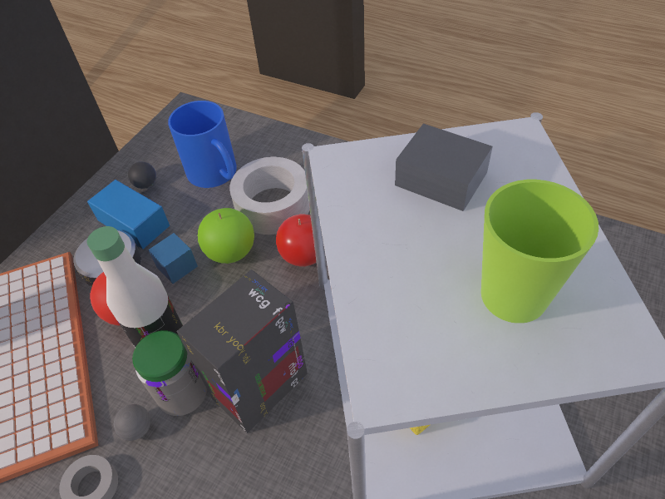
Question: Check which of the jar located at (169, 373) and the block located at (442, 166) is farther from the camera. Answer in a sentence.
Answer: That would be the jar.

Question: How far from the camera would you say point (470, 469) is? Answer in a sentence.
Answer: Point (470, 469) sits about 0.609 m away.

Question: What's the camera's distance to point (231, 257)? Tell me briefly.
Answer: Maybe 0.778 m.

Question: Is point (180, 349) further back in the scene than point (558, 278)? True or false?
Answer: True

Question: How far away does point (518, 326) sit from the point where this was shot? Answer in a sentence.
Answer: The depth is 0.446 m.

